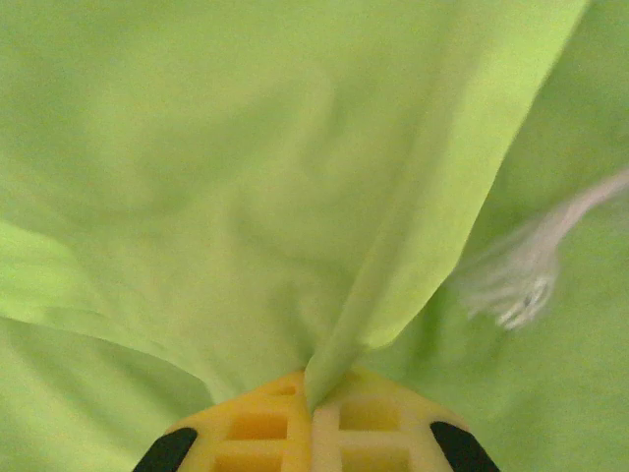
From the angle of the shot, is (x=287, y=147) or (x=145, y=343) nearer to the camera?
(x=287, y=147)

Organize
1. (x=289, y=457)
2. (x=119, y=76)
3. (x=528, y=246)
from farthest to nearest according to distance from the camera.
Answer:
(x=119, y=76) > (x=528, y=246) > (x=289, y=457)

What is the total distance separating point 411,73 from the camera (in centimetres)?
12.6

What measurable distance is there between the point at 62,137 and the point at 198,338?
9.6cm

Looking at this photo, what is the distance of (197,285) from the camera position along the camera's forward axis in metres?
0.139

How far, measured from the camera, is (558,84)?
11.7cm

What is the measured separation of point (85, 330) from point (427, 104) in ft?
0.517

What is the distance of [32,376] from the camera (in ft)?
0.531

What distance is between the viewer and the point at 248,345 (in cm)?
13.9

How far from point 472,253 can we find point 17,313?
7.19 inches

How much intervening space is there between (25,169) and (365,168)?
0.135m

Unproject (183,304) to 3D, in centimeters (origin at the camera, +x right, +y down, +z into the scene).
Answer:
(-4.6, 2.5, 14.1)

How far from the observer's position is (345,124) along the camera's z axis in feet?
0.420

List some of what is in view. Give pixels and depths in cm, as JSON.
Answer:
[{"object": "green cloth", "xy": [413, 227], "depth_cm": 12.5}]

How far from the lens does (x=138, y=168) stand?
14.4 cm

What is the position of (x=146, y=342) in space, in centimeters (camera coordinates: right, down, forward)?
(-6.3, 4.1, 14.9)

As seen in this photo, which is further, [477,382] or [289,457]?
[477,382]

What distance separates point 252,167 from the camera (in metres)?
0.134
